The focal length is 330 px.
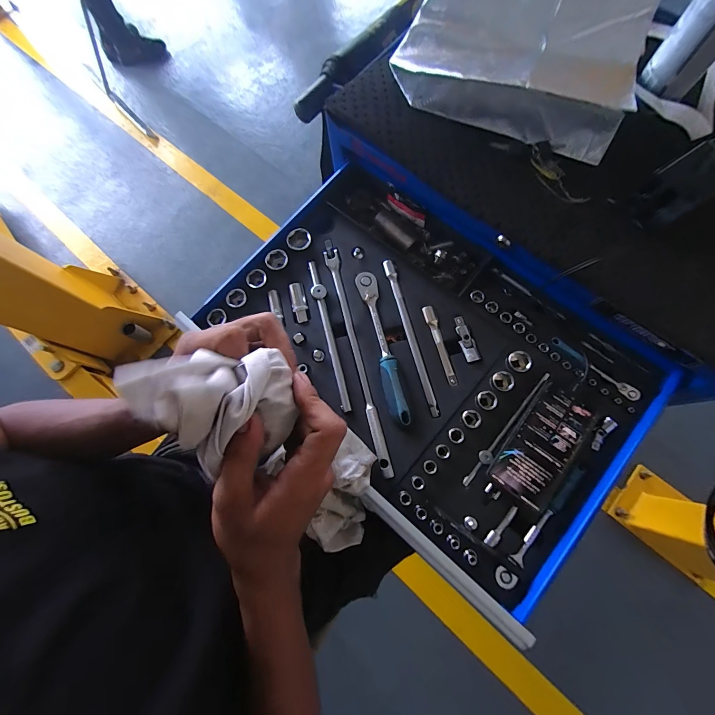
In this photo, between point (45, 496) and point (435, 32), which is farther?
point (435, 32)

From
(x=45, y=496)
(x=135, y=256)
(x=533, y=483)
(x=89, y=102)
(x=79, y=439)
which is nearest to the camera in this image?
(x=45, y=496)

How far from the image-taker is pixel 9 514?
0.218 metres

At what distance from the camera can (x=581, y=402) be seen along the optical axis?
1.459 feet

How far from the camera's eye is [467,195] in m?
0.461

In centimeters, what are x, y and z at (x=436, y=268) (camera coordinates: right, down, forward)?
(12.8, -14.5, 53.4)

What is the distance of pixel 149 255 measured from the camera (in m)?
1.593

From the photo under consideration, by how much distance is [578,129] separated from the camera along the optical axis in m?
0.458

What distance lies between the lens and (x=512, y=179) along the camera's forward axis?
1.504 ft

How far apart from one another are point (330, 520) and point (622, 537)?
5.078ft

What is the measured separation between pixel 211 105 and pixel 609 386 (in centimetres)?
230.8

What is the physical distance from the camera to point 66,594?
20.0 cm

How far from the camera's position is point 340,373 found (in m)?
0.486

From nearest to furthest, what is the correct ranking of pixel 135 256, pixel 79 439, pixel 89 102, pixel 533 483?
pixel 79 439
pixel 533 483
pixel 135 256
pixel 89 102

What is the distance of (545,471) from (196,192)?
1890 mm

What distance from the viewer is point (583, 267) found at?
0.405 m

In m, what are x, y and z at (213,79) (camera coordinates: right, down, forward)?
(-0.810, -1.560, 1.839)

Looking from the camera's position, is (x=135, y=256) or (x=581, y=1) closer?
(x=581, y=1)

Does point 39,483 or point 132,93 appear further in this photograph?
point 132,93

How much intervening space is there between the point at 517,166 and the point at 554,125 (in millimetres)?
80

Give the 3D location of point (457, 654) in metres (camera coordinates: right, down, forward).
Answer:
(0.504, 1.497, 1.649)

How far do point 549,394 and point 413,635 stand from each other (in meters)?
1.974

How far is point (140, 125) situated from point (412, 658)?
316.6cm
